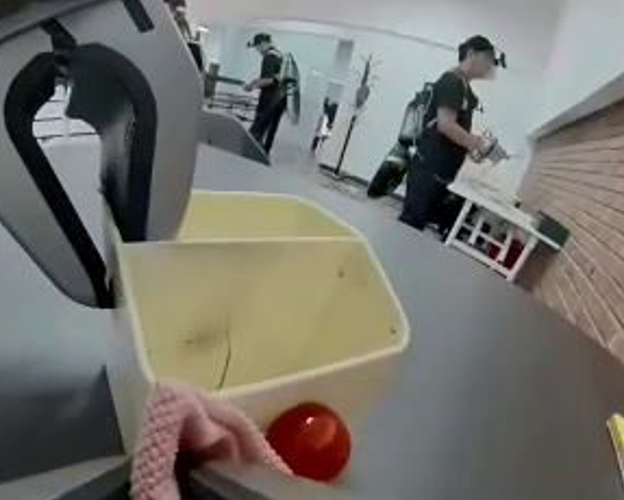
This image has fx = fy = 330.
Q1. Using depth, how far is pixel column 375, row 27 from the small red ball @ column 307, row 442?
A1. Around 562.2 cm.

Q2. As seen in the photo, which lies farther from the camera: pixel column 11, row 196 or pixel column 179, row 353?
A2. Pixel column 179, row 353 is the more distant one.

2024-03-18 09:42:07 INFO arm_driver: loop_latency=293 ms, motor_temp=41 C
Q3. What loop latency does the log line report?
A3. The log line reports a loop latency of 293 ms.

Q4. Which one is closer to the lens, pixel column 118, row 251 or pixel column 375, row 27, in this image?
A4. That's pixel column 118, row 251.

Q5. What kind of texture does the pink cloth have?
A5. Bumpy, waffle-like

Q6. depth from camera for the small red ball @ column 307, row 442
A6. 12.5 cm, roughly.

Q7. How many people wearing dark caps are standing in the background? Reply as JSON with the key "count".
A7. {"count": 2}

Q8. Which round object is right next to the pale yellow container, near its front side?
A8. A shiny red ball

